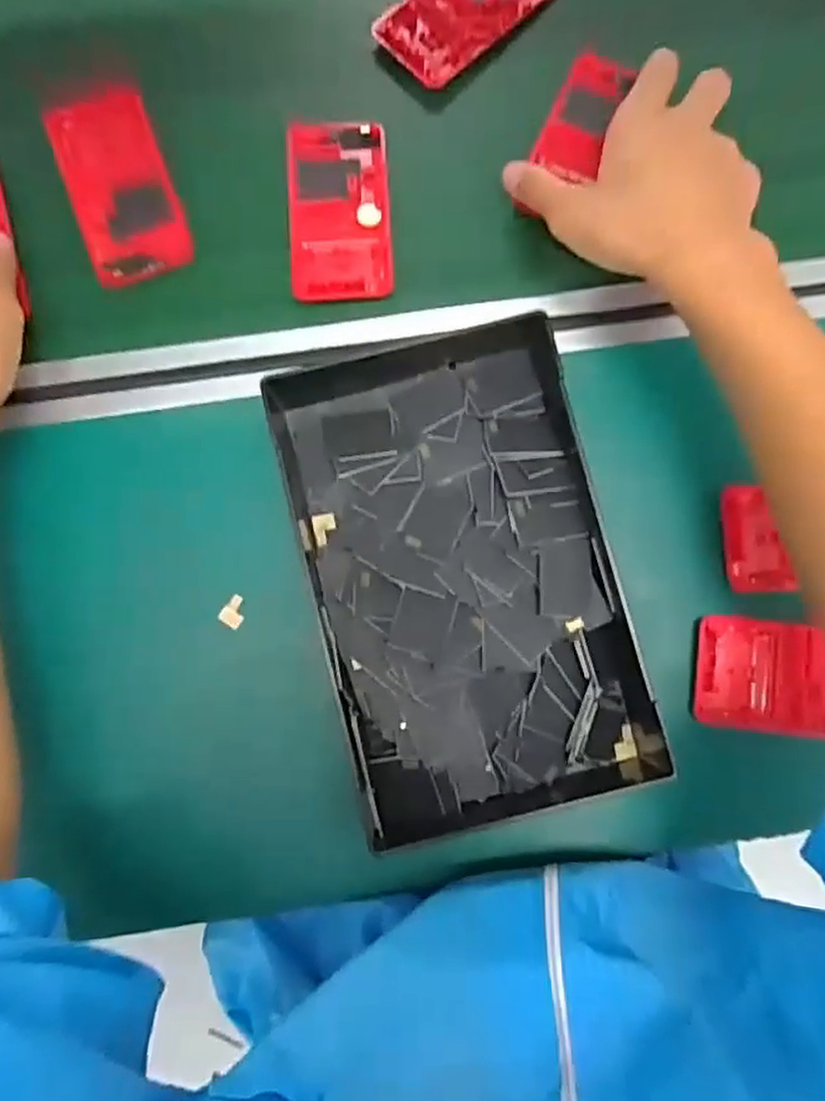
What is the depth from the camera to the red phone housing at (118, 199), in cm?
46.0
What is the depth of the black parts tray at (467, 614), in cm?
40.5
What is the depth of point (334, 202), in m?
0.45
